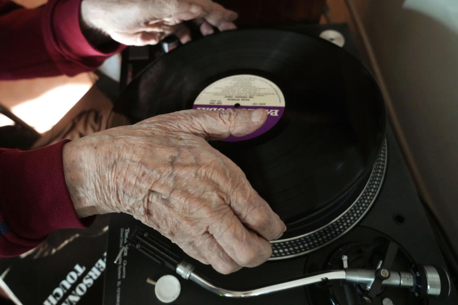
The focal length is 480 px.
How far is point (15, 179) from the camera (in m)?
0.42
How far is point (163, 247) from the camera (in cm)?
44.4
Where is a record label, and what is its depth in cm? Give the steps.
Pixel: (244, 99)
Edges: (200, 93), (284, 105)
Size in the image = √((284 − 200)² + (105 − 93)²) = 85 px
Actual size ≈ 9.3 cm
Depth = focal length × actual size / size in the image = 480 × 9.3 / 85 = 52.5 cm
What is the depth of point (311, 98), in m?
0.50
